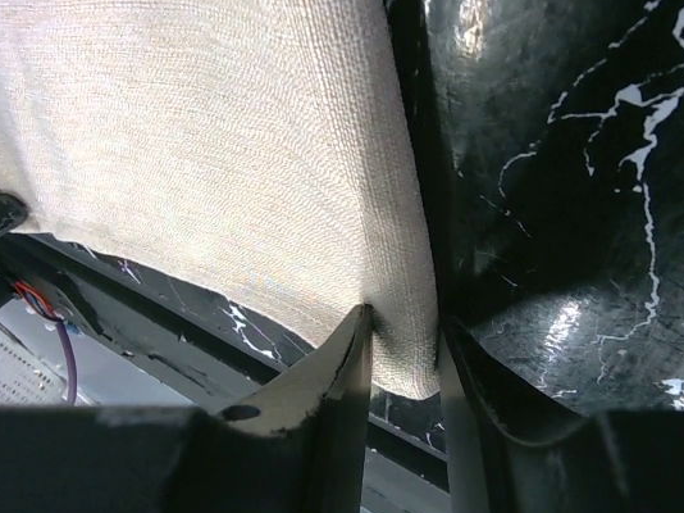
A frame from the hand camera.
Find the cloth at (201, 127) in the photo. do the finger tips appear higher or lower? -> lower
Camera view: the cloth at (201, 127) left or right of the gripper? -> left
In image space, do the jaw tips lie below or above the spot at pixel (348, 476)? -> above
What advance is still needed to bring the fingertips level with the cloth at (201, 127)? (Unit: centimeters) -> 3 cm
